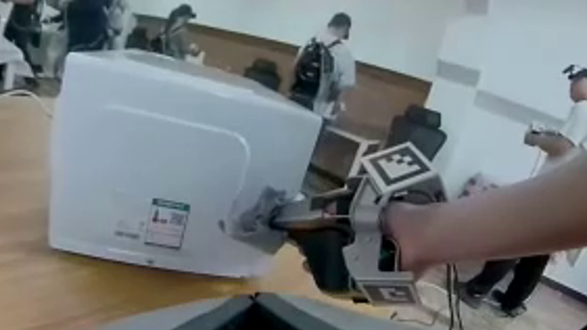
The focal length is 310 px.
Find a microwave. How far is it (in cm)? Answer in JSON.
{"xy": [153, 170], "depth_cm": 35.4}
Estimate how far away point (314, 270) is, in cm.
33.8
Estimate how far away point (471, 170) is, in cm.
267.8
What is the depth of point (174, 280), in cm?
39.3
